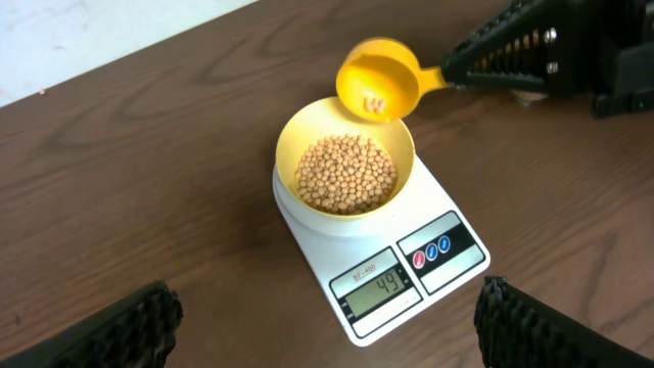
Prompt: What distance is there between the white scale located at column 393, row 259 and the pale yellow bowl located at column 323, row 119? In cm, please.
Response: ~14.8 cm.

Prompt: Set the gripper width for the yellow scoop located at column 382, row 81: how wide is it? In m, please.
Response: ~0.063 m.

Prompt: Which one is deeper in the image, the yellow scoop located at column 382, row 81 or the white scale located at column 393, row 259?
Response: The white scale.

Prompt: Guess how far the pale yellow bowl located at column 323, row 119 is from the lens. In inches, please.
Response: ~12.6 in.

